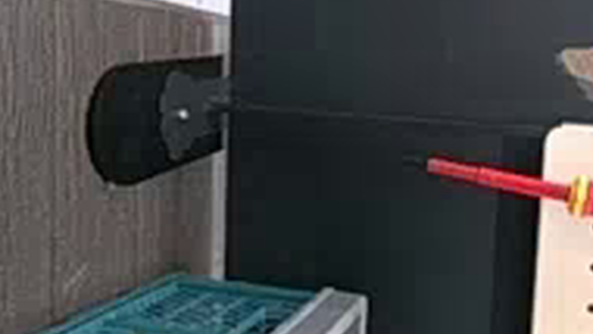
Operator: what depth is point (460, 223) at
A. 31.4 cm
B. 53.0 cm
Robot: B
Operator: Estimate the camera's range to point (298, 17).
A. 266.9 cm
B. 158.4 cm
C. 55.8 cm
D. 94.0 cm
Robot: C
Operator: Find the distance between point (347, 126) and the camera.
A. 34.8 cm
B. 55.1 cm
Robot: B
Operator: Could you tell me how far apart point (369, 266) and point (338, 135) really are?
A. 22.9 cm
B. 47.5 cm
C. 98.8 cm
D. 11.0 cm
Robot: D
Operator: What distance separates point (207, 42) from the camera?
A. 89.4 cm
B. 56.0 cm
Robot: B
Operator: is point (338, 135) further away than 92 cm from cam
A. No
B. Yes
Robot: A
